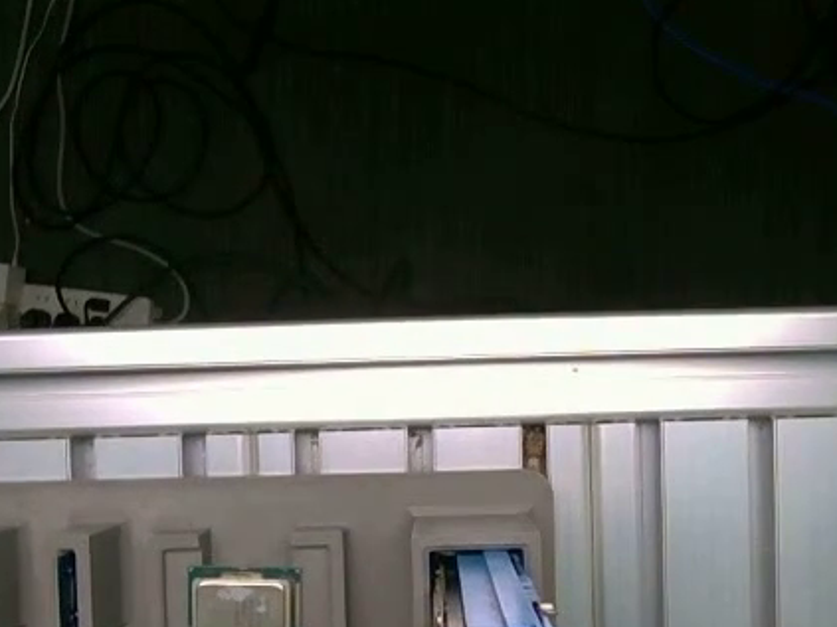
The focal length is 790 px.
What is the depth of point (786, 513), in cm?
27.5
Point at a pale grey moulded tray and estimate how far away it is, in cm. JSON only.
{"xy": [40, 517], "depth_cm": 26.7}
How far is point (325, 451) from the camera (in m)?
0.274
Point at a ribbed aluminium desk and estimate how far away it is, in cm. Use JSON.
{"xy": [812, 517], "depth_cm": 27.5}
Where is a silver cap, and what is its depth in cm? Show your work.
Position in the image: (242, 622)
Edge pixels: (188, 623), (297, 623)
Size in the image = 297 - 188 = 109 px
True size ≈ 3.6 cm
Depth = focal length × true size / size in the image = 790 × 3.6 / 109 = 26.1 cm
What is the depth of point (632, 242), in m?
1.096
